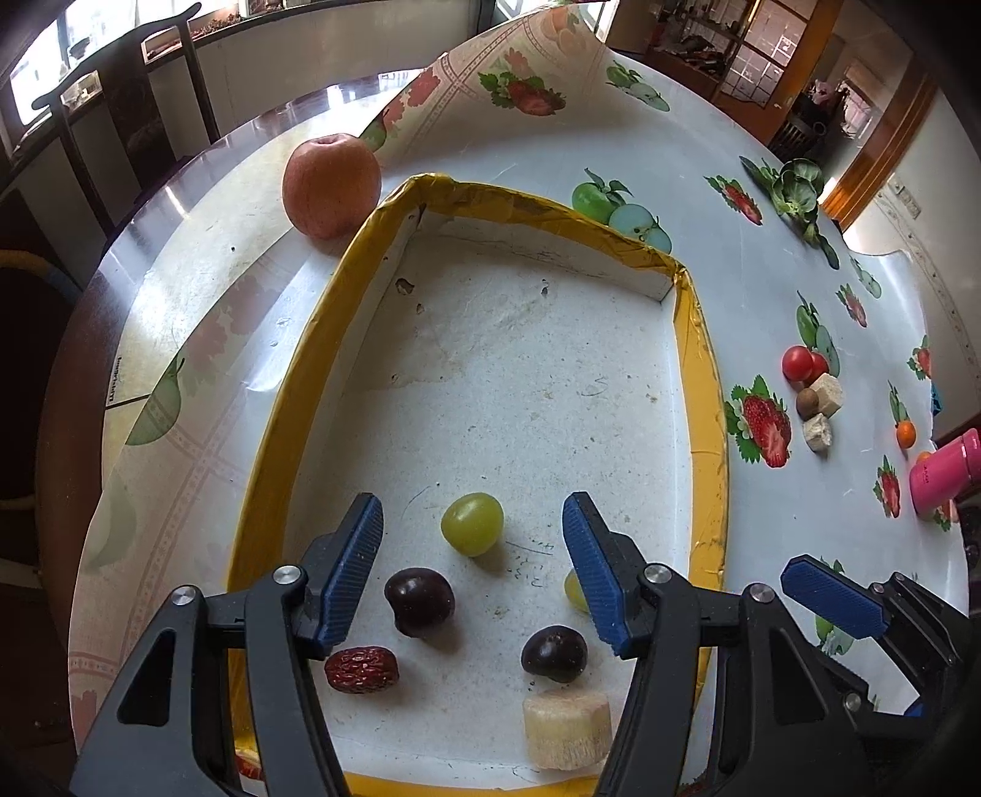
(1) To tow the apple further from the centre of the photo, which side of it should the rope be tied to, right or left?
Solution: Left.
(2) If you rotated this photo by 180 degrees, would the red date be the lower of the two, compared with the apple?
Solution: No.
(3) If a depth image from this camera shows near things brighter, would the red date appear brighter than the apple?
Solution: Yes.
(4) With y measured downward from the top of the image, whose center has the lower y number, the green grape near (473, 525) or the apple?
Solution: The apple.
